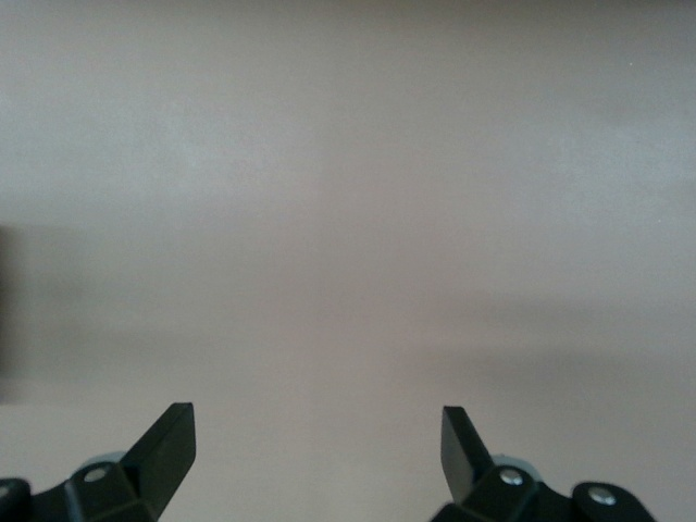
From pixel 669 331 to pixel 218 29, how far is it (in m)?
0.682

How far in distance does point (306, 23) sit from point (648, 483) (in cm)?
74.0

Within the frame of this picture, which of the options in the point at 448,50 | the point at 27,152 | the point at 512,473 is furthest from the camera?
the point at 27,152

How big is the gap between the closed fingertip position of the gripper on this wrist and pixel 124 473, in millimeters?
72

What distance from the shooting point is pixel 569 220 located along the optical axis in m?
0.522

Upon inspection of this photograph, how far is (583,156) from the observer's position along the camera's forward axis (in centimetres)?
51.2

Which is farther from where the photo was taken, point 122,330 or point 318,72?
point 122,330

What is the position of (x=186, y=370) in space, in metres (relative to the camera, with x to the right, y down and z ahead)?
(-0.222, 0.145, 0.565)

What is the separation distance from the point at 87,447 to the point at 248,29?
601mm

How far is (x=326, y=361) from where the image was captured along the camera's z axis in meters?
0.556

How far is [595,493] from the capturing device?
9.7 cm

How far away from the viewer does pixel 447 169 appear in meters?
0.521

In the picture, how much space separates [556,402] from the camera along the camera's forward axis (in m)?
0.549

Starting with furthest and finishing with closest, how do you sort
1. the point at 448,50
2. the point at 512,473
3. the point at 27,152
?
the point at 27,152 > the point at 448,50 > the point at 512,473

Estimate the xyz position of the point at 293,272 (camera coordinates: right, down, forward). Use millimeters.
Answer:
(-74, 13, 544)

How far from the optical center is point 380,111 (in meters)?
0.516

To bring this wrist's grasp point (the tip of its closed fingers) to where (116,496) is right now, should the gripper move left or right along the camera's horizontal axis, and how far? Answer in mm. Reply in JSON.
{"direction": "left", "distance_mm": 45}

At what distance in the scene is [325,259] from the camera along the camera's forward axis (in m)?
0.541

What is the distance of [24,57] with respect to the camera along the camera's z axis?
527 millimetres

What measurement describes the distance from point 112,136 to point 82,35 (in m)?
0.127

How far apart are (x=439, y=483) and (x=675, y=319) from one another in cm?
37.3

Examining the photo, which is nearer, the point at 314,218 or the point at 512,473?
the point at 512,473

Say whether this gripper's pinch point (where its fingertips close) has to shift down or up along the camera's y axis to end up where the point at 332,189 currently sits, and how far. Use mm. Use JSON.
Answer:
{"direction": "up", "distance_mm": 151}

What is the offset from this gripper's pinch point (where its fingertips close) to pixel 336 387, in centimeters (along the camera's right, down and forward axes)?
(-0.8, 10.6, 39.6)

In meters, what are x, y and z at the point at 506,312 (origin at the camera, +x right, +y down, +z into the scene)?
(0.199, 0.064, 0.538)

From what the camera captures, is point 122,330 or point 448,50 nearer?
point 448,50

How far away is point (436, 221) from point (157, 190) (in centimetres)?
36.0
